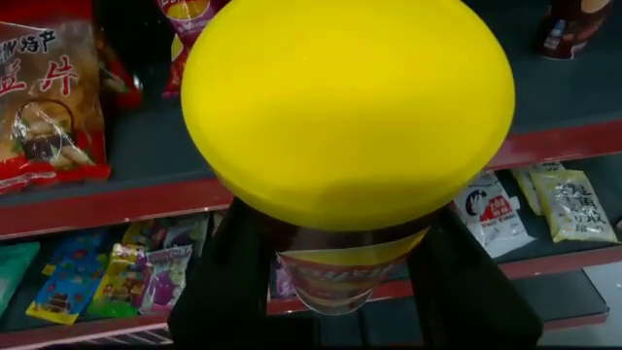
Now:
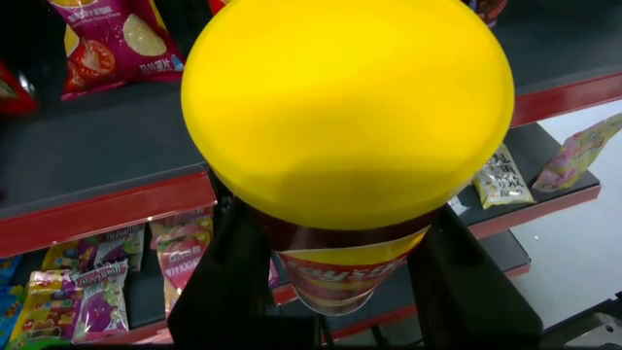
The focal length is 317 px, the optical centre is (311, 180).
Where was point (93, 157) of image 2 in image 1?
[184, 147]
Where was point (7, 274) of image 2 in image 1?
[95, 243]
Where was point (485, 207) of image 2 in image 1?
[555, 241]
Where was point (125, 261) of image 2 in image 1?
[190, 245]
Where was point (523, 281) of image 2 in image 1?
[594, 332]
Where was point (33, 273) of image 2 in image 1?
[115, 245]
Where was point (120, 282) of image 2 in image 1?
[184, 264]
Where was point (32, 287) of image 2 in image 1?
[113, 257]
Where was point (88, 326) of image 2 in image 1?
[154, 298]
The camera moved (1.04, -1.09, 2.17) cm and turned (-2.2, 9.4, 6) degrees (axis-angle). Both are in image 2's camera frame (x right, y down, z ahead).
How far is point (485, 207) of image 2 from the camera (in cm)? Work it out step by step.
Same point in image 1: (555, 241)
Lens distortion: small
Corrected for the turn = (555, 241) rotated by (2.2, -9.4, -6) degrees = (484, 202)
Disparity in y = 202 - 207 = -5 px, too small to triangulate
Depth ≈ 76.4 cm
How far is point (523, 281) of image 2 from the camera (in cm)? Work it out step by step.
Same point in image 1: (594, 332)
Lens distortion: small
Corrected for the turn = (594, 332) rotated by (2.2, -9.4, -6) degrees = (520, 277)
Disparity in y = 277 - 281 = -4 px, too small to triangulate
Depth ≈ 117.3 cm
